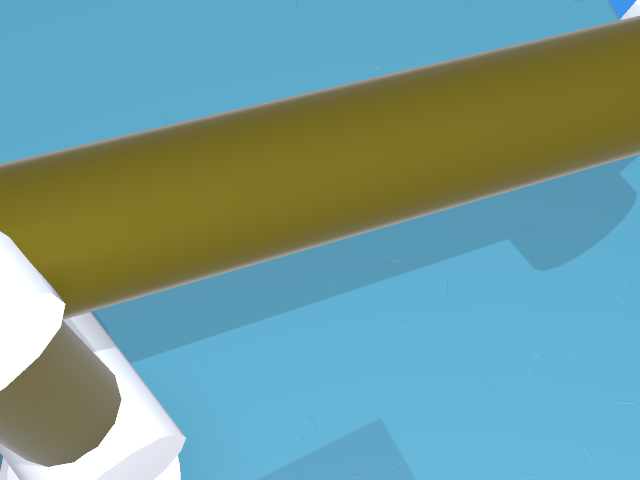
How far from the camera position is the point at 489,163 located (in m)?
0.536

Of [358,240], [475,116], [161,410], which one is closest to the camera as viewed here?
[475,116]

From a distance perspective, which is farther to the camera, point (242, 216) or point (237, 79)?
point (237, 79)

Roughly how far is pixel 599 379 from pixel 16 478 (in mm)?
291

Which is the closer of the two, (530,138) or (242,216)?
(242,216)

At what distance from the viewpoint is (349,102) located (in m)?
0.517

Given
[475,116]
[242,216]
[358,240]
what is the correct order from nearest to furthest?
[242,216], [475,116], [358,240]

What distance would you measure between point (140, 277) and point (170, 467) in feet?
0.960

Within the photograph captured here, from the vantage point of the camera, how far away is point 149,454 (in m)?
0.649

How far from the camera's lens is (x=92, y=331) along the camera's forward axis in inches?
26.04

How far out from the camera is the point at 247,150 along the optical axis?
49.2cm

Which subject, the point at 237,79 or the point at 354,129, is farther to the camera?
the point at 237,79

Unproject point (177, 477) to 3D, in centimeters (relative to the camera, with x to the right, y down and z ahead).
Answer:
(-6.6, 11.0, 75.6)

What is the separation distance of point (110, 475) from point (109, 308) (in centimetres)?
19.5

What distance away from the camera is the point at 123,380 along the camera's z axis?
0.651 m

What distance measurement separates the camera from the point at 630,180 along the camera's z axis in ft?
2.839

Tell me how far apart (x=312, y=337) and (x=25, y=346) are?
0.365 meters

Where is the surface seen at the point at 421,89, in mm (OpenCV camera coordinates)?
(33, -49, 528)

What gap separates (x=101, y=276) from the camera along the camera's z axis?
468mm

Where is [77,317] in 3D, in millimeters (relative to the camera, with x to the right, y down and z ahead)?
(-98, 31, 661)

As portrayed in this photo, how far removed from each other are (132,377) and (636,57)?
0.238m

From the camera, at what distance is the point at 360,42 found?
88.8 centimetres

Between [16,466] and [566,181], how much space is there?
35.1 cm
